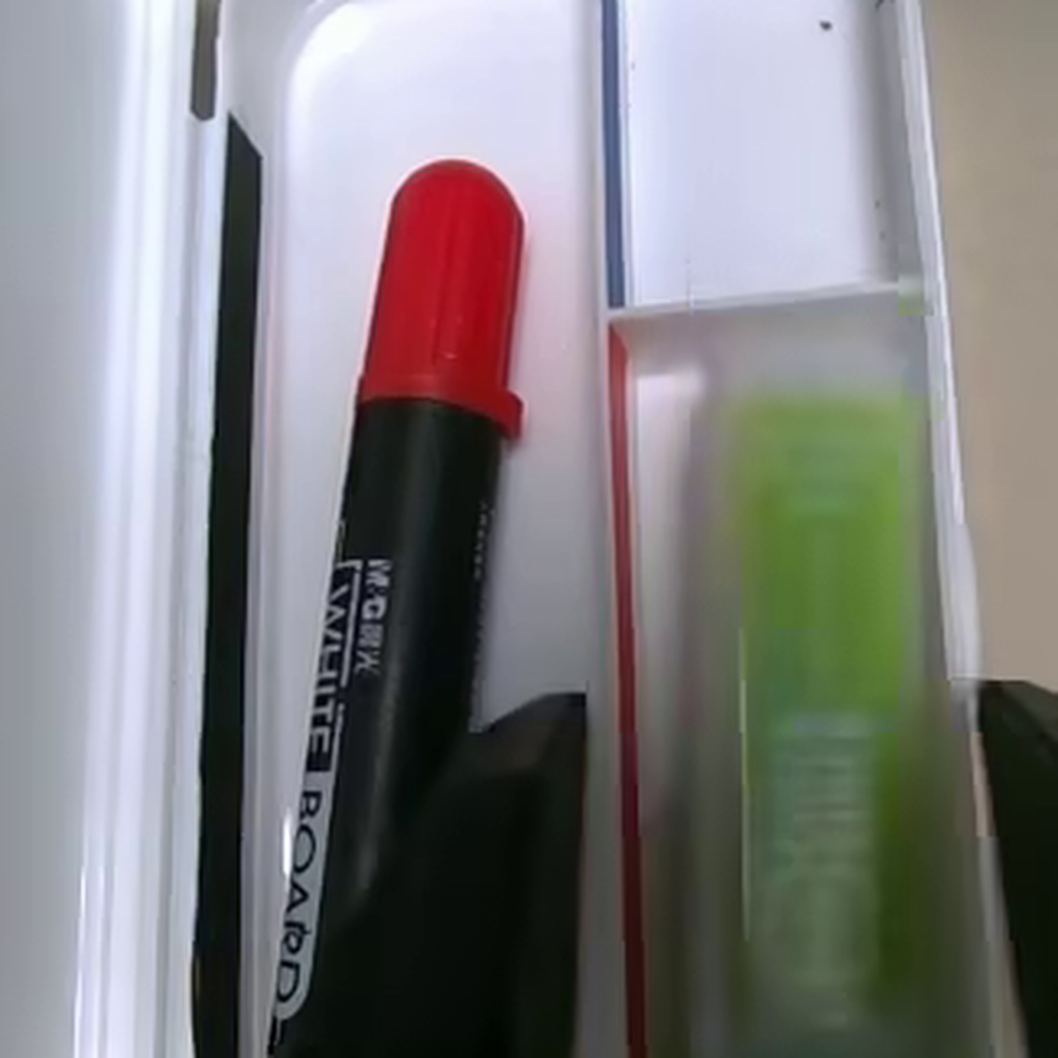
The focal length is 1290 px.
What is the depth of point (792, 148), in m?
0.157
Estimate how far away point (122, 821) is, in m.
0.137
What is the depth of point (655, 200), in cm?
15.8
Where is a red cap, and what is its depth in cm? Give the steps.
Pixel: (454, 226)
Opposite edges: (378, 280), (516, 305)
Apparent size = √((516 − 378)² + (305 − 280)²) = 140 px
Physical size ≈ 1.6 cm
Distance from the camera = focal length × physical size / apparent size = 1290 × 1.6 / 140 = 14.7 cm
